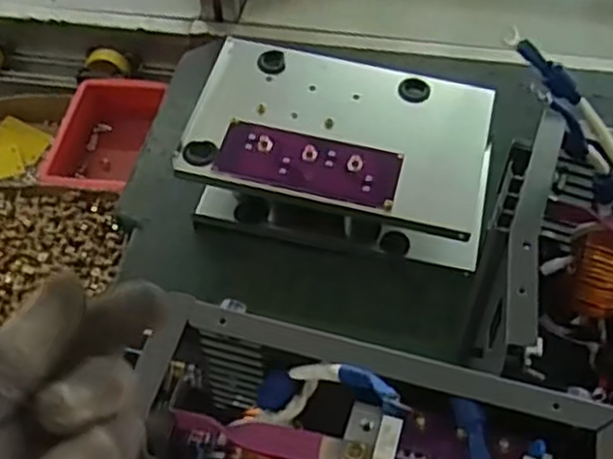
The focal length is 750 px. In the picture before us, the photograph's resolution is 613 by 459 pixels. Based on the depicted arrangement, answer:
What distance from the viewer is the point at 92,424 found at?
0.269 metres

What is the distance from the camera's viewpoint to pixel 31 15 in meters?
0.808

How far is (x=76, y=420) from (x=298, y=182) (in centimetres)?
32.2

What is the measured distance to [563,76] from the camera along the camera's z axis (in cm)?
39.9

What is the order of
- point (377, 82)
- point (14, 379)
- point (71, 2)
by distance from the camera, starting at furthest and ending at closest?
point (71, 2), point (377, 82), point (14, 379)

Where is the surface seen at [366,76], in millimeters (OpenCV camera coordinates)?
(49, -127, 616)

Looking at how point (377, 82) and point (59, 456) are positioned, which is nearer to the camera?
point (59, 456)

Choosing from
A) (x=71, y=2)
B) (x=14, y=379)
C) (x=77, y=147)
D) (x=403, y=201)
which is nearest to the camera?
(x=14, y=379)

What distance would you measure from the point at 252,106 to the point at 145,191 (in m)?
0.119

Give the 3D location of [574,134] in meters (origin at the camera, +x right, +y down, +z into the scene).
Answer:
(0.154, -0.055, 0.430)

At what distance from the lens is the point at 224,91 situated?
0.606 metres

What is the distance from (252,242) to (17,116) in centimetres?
35.7

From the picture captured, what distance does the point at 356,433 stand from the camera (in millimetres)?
372

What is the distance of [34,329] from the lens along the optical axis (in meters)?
0.267

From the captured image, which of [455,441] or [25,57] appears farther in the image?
[25,57]

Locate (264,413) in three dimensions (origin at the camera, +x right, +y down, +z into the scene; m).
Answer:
(-0.022, 0.095, 0.384)

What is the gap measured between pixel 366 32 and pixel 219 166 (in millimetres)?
301

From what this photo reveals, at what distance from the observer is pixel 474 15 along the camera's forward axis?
2.577ft

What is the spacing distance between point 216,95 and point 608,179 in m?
0.308

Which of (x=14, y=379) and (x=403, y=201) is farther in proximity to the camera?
(x=403, y=201)

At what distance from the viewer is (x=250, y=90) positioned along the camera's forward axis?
0.606 meters

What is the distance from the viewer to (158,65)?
2.629ft

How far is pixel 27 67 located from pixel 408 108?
45.2 centimetres
